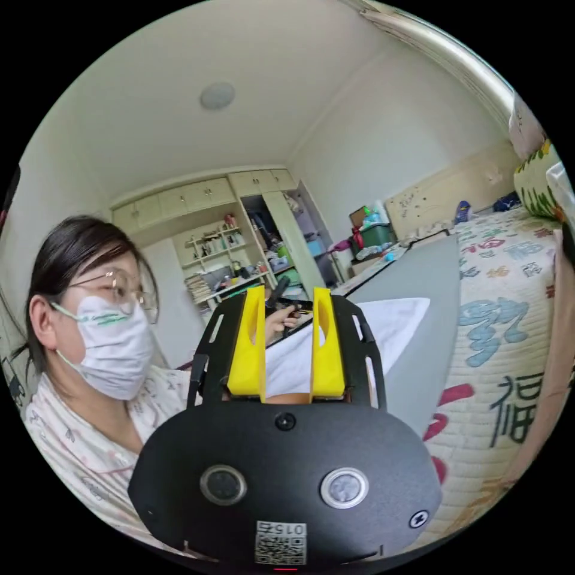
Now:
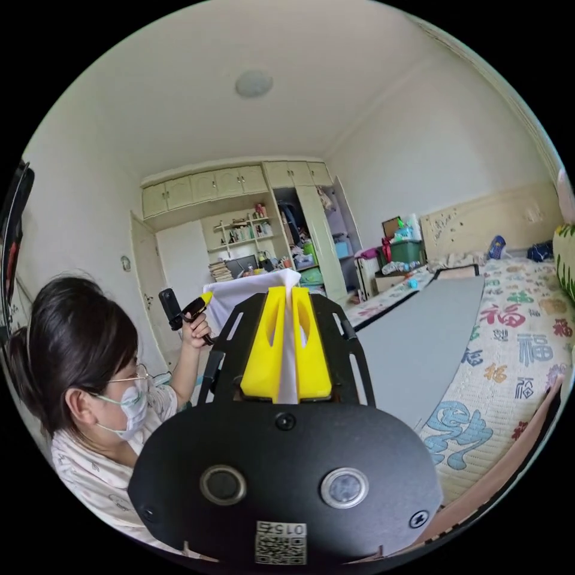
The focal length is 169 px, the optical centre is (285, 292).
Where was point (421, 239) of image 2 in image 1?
[389, 221]
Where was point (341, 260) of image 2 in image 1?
[316, 257]
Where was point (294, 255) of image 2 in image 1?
[269, 259]
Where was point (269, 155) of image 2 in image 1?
[233, 166]
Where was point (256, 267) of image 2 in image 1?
[233, 276]
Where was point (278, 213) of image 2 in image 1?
[248, 221]
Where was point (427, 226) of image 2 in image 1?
[392, 208]
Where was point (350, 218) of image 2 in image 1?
[318, 217]
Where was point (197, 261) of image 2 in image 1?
[172, 278]
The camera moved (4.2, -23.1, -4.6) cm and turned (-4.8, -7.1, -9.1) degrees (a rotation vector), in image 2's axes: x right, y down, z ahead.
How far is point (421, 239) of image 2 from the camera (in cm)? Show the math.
Same point in image 1: (389, 221)
Lens distortion: too large to triangulate
Estimated depth ≈ 235.1 cm
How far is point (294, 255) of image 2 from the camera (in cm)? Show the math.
Same point in image 1: (269, 259)
Lens distortion: small
Without the rotation = (269, 259) rotated by (4.8, 7.1, 9.1) degrees = (296, 244)
Parallax in y = 244 - 255 = -11 px
Pixels from centre = 244 - 292 = -48 px
Depth = (focal length × move down - pixels from centre × move ahead) / parallax = (169 × (-23.1) - (-48) × (-4.6)) / (-11) = (-3903.9 - 220.8) / (-11) = -4124.7 / (-11) = 375.0 cm
